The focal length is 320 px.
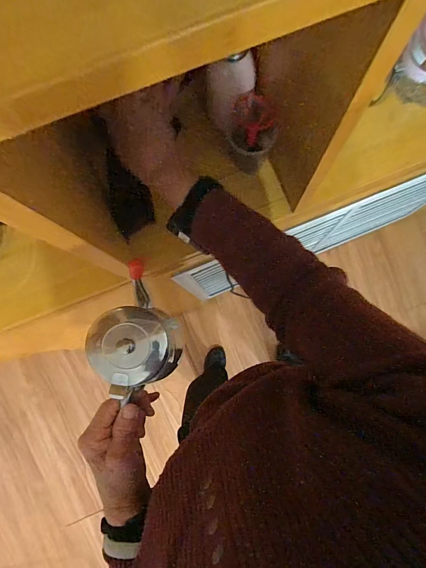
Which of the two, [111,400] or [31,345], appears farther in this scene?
[31,345]

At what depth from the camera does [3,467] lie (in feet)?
4.699

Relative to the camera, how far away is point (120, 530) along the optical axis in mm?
351

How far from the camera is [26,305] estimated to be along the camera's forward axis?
547mm

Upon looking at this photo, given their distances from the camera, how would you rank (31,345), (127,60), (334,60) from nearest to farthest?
1. (127,60)
2. (334,60)
3. (31,345)

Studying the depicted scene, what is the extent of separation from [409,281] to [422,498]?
145.6 cm

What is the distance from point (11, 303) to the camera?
0.550 metres

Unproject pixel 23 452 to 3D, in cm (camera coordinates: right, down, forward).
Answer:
(-81.6, 75.4, 141.6)

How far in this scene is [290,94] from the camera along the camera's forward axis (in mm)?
461

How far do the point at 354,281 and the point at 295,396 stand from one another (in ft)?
4.357

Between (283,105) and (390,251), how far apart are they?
114.0cm

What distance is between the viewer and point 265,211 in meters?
0.538

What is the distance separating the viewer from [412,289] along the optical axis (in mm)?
1424

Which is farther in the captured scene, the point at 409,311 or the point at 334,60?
the point at 409,311

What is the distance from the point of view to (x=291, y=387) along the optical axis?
0.316 metres

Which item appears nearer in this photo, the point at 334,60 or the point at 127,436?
the point at 127,436

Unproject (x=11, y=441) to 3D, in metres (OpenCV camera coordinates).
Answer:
(-0.871, 0.712, 1.441)

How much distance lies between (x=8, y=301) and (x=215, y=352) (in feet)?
2.974

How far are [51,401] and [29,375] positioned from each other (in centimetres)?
14.0

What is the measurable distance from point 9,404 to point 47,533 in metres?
0.586

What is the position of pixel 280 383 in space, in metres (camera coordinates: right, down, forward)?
(0.075, 0.110, 0.327)

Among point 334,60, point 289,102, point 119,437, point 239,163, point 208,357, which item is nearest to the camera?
point 119,437

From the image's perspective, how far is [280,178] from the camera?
516 mm
